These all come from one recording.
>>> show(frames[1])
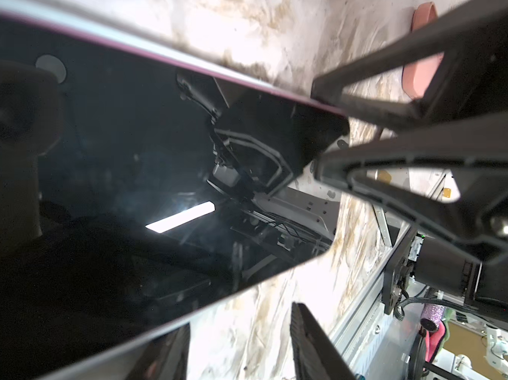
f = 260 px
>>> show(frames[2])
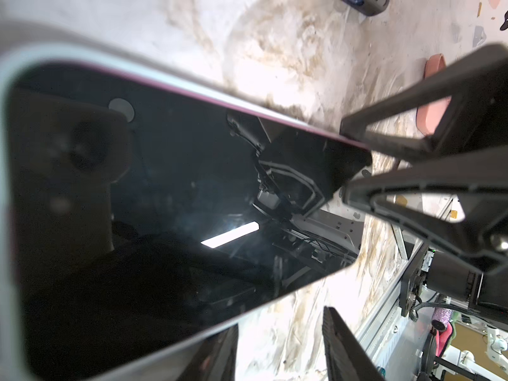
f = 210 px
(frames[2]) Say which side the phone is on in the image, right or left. Left
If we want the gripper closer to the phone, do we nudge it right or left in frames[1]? Left
